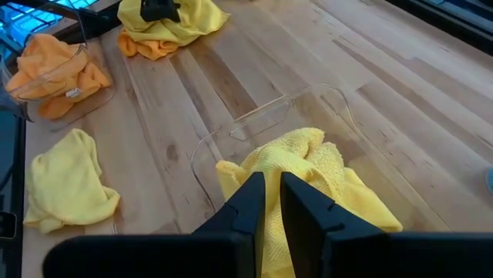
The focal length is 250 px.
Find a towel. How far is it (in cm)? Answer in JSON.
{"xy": [78, 79], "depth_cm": 46.4}
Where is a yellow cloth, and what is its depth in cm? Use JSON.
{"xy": [71, 200], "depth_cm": 35.4}
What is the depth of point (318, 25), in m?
0.47
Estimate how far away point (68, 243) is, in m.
0.03
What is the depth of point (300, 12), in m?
0.50
